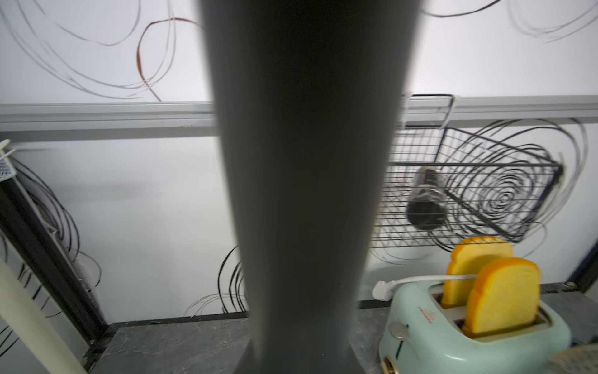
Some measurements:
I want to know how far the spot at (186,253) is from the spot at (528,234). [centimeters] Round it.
About 78 centimeters.
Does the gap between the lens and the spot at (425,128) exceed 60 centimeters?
No.
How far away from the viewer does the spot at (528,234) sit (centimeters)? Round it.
About 49 centimeters.
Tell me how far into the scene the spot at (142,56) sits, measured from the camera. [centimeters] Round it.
About 29 centimeters.
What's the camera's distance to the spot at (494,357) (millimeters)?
About 257 millimeters.
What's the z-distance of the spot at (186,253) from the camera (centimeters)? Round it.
About 43 centimeters.
